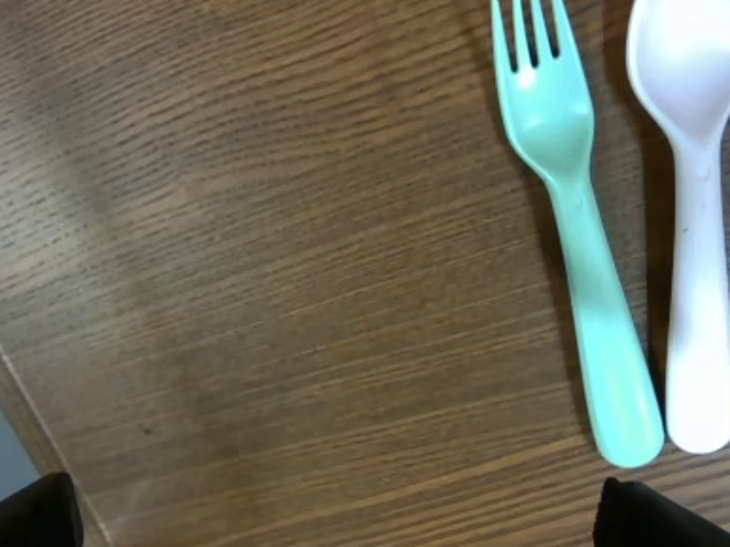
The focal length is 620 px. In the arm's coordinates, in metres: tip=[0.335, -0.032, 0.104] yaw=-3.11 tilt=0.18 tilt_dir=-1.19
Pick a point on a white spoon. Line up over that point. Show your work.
White spoon: pixel (689, 23)
Where the gripper would land: (377, 296)
Error right in the picture ≈ 0.086 m
Error up in the picture ≈ 0.082 m
Picture right, in the arm's axes = (cos(yaw), sin(yaw)) = (cos(-3.11), sin(-3.11)) = (-1.000, -0.032)
Picture up, in the arm's axes = (-sin(yaw), cos(yaw)) = (0.032, -1.000)
Move = error right × picture right + error up × picture up = 0.086 × (-1.000, -0.032) + 0.082 × (0.032, -1.000) = (-0.083, -0.085) m
Goal = tip + move = (0.335, -0.032) + (-0.083, -0.085) = (0.252, -0.117) m
Distance to move = √((-0.083)² + (-0.085)²) = 0.119 m
Already lined up (within 0.02 m)? 0.119 ≥ 0.02, so no
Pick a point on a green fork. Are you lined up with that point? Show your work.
Green fork: pixel (541, 89)
Where the gripper would land: (377, 296)
Error right in the picture ≈ 0.048 m
Error up in the picture ≈ 0.066 m
Picture right, in the arm's axes = (cos(yaw), sin(yaw)) = (cos(-3.11), sin(-3.11)) = (-1.000, -0.032)
Picture up, in the arm's axes = (-sin(yaw), cos(yaw)) = (0.032, -1.000)
Move = error right × picture right + error up × picture up = 0.048 × (-1.000, -0.032) + 0.066 × (0.032, -1.000) = (-0.046, -0.068) m
Goal = tip + move = (0.335, -0.032) + (-0.046, -0.068) = (0.289, -0.100) m
Distance to move = √((-0.046)² + (-0.068)²) = 0.082 m
Lined up (within 0.02 m)? 0.082 ≥ 0.02, so no
